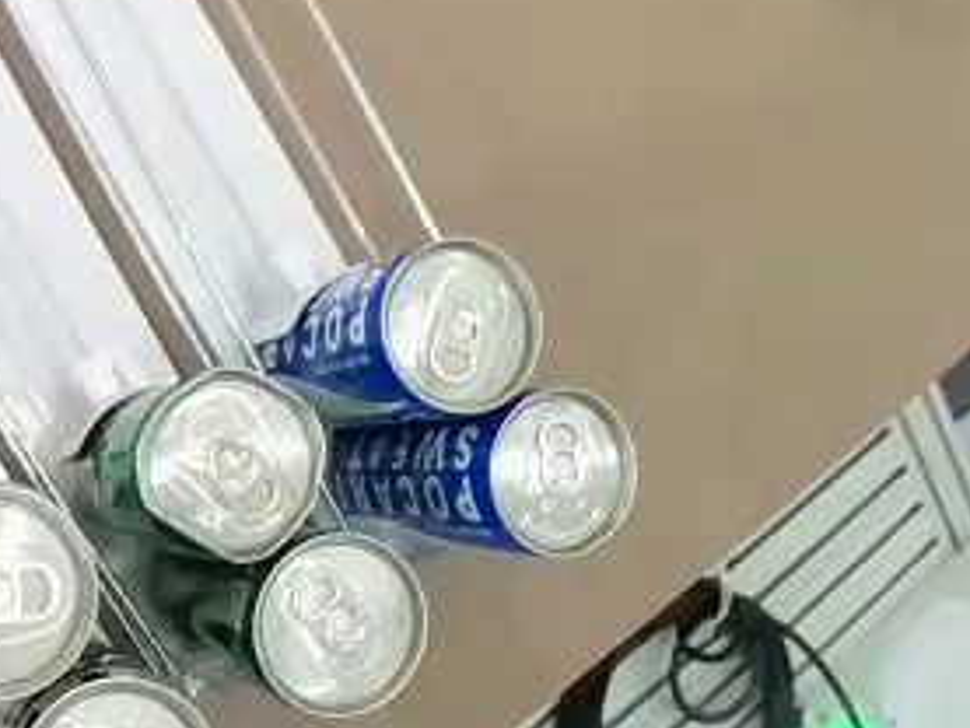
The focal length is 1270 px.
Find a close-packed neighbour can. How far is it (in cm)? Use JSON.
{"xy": [323, 624], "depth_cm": 34.4}
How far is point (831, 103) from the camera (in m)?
0.606
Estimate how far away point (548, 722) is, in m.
0.708
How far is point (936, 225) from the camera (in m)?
0.644
